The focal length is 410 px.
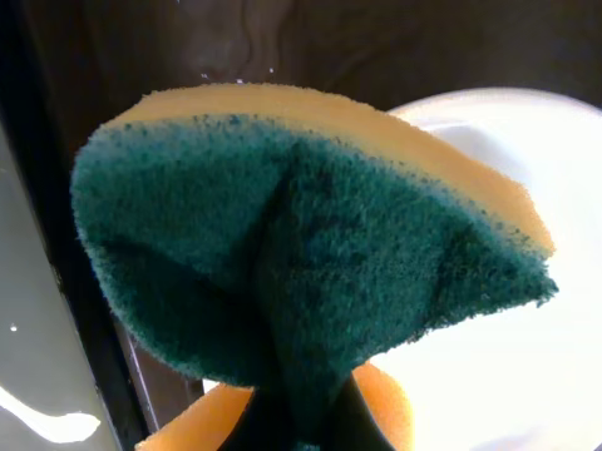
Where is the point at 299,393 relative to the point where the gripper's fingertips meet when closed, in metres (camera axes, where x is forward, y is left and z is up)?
(-0.024, 0.002, 0.004)

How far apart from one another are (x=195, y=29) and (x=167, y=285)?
0.089 metres

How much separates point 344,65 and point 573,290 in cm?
13.5

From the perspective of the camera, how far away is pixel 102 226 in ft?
0.205

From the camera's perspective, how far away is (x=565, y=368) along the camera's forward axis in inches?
7.14

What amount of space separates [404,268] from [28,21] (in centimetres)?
12.6

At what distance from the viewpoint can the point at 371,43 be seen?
0.131 metres

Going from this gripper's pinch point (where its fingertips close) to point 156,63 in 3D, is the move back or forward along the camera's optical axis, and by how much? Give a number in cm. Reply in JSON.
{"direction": "forward", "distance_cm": 3.0}

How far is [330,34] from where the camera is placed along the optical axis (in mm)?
128

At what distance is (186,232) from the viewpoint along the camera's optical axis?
2.54 inches

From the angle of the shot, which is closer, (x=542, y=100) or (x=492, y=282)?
(x=492, y=282)

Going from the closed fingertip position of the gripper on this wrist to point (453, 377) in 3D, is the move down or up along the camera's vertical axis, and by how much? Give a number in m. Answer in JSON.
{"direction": "down", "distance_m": 0.033}

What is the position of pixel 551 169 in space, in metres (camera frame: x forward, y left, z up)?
(0.149, -0.093, 0.021)

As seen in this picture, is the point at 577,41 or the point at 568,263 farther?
the point at 568,263

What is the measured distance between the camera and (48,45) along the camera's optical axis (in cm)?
12.0

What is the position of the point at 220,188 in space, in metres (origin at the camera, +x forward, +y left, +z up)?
(0.060, 0.012, 0.005)

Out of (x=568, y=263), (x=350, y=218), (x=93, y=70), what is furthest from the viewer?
(x=568, y=263)

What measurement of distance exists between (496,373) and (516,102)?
0.119m

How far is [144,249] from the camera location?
6.6cm

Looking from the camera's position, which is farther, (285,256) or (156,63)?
(156,63)

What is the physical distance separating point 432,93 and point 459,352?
10.9cm

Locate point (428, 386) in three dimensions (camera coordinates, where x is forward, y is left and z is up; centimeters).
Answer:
(17.8, -5.6, -7.1)

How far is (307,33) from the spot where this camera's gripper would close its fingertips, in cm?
10.0

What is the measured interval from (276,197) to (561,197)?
14.0cm

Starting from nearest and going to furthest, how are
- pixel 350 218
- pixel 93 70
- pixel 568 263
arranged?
pixel 350 218, pixel 93 70, pixel 568 263

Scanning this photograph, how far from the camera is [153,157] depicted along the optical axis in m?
0.057

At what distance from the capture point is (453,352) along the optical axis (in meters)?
0.173
